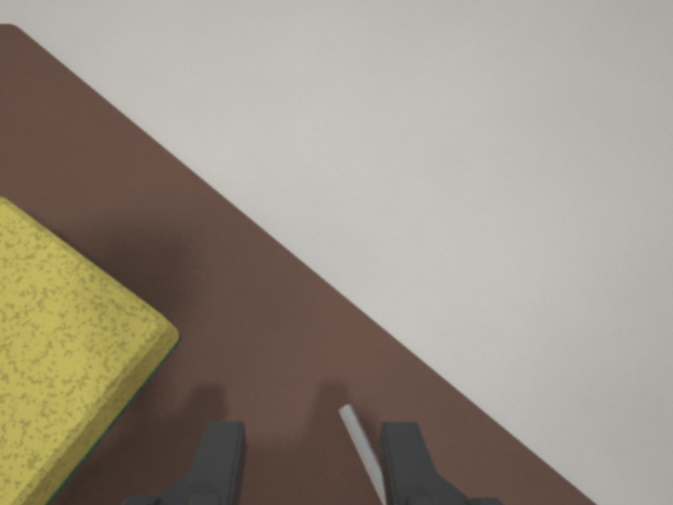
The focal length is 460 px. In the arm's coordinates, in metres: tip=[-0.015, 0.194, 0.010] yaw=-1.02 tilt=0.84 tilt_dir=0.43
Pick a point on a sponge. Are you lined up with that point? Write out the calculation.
Sponge: pixel (24, 383)
Going straight down, the gripper lands at: (296, 426)
Gap right in the image ≈ -0.083 m
Gap up in the image ≈ 0.014 m
Image right, in the arm's axes = (cos(yaw), sin(yaw)) = (cos(-1.02), sin(-1.02)) = (0.523, -0.852)
Image up, in the arm's axes = (-sin(yaw), cos(yaw)) = (0.852, 0.523)
Move = gap right × image right + gap up × image up = -0.083 × (0.523, -0.852) + 0.014 × (0.852, 0.523) = (-0.031, 0.078) m
Goal = tip + move = (-0.015, 0.194) + (-0.031, 0.078) = (-0.046, 0.272) m
Length of the move = √((-0.031)² + 0.078²) = 0.084 m
Lined up (within 0.02 m)? 0.084 ≥ 0.02, so no
